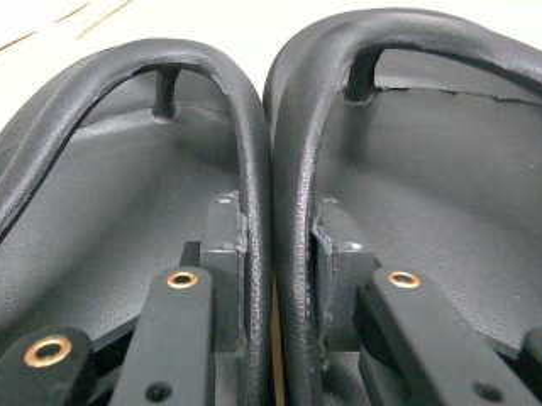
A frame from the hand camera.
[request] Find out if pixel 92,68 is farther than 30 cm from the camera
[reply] no
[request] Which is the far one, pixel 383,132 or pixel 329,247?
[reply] pixel 383,132
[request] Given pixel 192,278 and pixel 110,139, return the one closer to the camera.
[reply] pixel 192,278
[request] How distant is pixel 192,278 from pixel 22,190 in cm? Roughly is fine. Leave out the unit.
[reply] 8
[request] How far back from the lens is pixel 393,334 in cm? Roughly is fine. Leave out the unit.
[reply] 7
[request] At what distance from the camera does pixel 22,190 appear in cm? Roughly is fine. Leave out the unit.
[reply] 11
